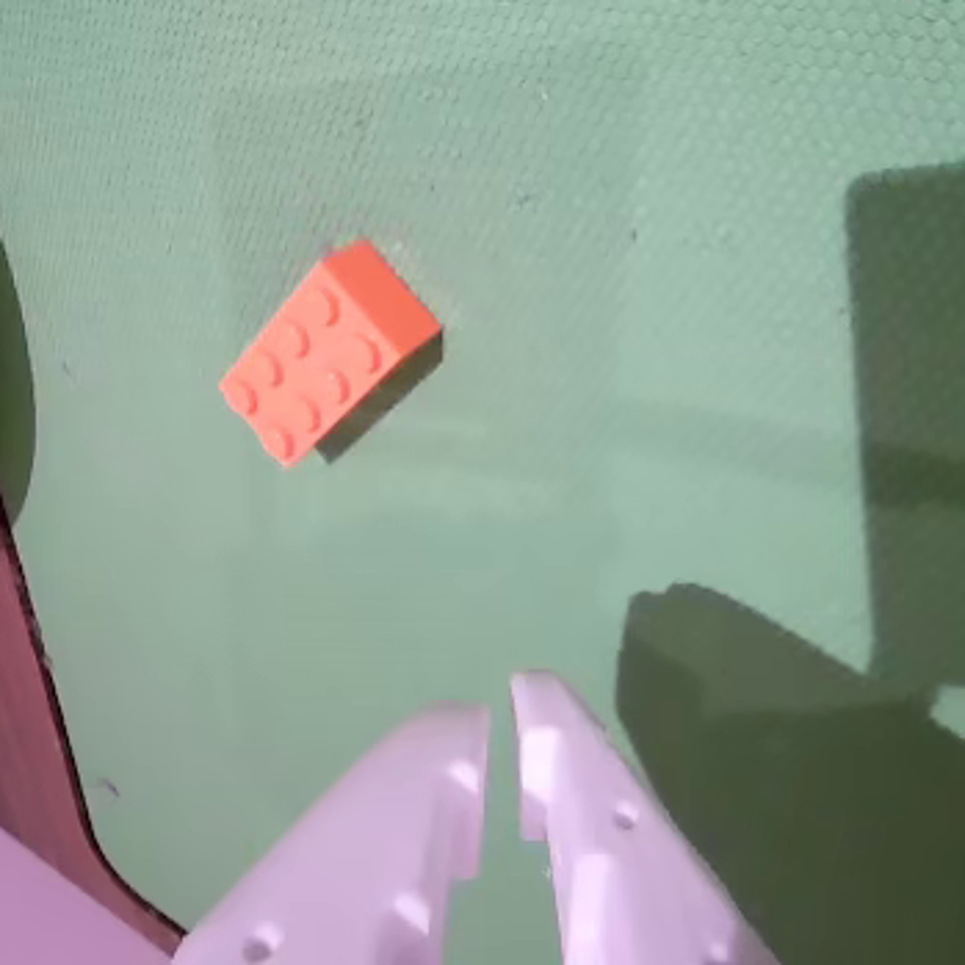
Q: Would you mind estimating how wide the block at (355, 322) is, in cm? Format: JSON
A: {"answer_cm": 1.7}
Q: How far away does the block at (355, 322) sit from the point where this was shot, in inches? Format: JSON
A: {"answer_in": 5.2}
